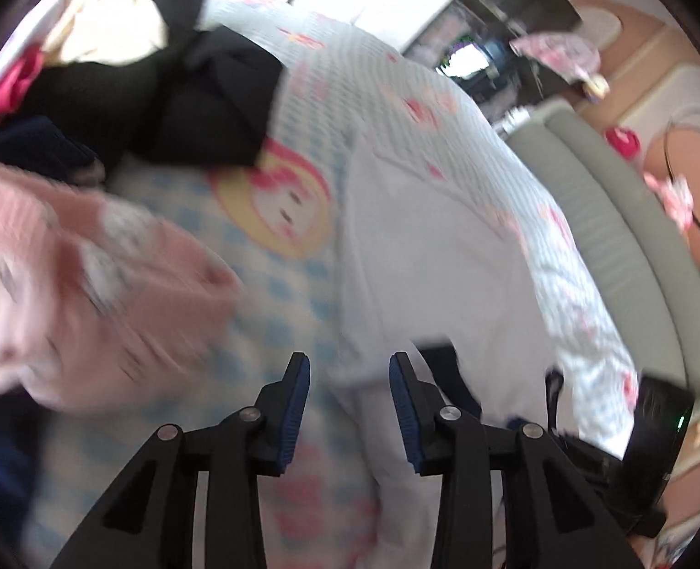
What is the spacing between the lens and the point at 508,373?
249mm

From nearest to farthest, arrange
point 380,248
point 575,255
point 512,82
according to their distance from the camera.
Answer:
point 380,248 < point 575,255 < point 512,82

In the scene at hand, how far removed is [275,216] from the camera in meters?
0.187

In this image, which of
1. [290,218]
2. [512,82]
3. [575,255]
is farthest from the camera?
[512,82]

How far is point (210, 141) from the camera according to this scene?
152mm

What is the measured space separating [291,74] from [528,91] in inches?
88.38

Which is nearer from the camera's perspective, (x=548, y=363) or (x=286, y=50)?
(x=548, y=363)

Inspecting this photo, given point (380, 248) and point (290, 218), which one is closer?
point (290, 218)

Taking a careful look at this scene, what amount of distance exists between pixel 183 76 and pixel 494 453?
0.911ft

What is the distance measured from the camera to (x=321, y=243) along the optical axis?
20.0 cm

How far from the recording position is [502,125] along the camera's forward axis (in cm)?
118.1

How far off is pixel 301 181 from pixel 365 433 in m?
0.194

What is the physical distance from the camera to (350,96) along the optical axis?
421 mm

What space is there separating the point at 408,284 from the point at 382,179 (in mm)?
141

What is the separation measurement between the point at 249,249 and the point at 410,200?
218 mm

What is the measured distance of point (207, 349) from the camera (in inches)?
4.53

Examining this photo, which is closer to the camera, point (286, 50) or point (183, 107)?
point (183, 107)

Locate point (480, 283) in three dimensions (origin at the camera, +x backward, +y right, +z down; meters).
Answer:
(-0.314, 0.157, -0.001)

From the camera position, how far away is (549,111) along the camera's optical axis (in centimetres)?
99.9

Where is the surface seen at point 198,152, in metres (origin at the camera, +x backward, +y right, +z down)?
(-0.152, -0.099, -0.087)

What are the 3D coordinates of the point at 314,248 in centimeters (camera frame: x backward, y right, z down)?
(-19.4, -2.5, -2.5)

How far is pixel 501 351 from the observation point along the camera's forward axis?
0.264 meters

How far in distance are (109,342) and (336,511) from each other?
127mm
